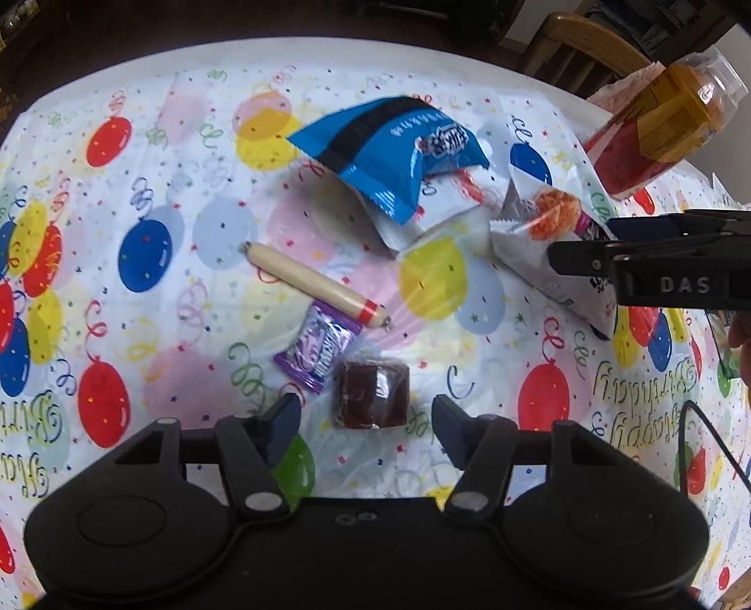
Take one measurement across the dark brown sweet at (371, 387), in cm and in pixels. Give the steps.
Actual span ≈ 3.3 cm
Edges: (370, 429), (372, 358)
Span in pixels = sqrt((372 - 370)^2 + (429 - 358)^2) = 71 px
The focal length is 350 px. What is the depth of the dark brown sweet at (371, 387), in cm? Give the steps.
Distance = focal length * actual span / span in pixels = 350 * 3.3 / 71 = 16.3 cm
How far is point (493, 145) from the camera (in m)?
0.232
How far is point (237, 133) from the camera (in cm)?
19.7
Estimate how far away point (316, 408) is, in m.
0.173
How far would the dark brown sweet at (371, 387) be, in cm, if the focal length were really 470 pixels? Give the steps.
Distance = focal length * actual span / span in pixels = 470 * 3.3 / 71 = 21.8 cm
